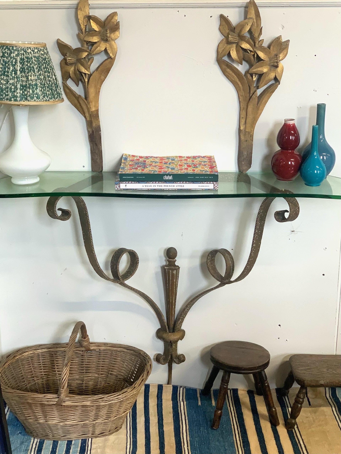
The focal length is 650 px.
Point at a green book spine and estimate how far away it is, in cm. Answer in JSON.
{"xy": [168, 177], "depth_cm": 189.4}
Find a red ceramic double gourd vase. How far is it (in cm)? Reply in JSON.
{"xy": [287, 152], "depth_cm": 200.4}
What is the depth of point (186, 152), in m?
2.14
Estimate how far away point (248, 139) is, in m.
2.09
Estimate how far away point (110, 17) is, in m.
2.00
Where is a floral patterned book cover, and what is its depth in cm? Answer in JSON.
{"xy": [168, 168], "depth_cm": 195.9}
